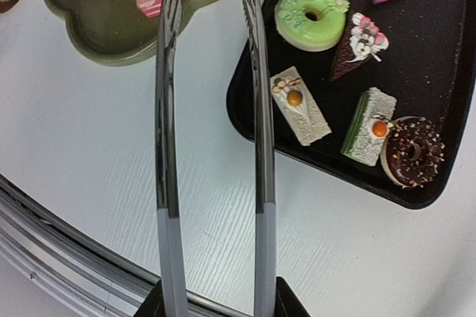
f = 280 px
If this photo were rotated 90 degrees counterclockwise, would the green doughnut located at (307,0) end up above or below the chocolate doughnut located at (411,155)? below
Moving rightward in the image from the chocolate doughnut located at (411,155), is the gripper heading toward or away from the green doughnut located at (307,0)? away from
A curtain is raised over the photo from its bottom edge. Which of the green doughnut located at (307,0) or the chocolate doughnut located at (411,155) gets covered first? the chocolate doughnut
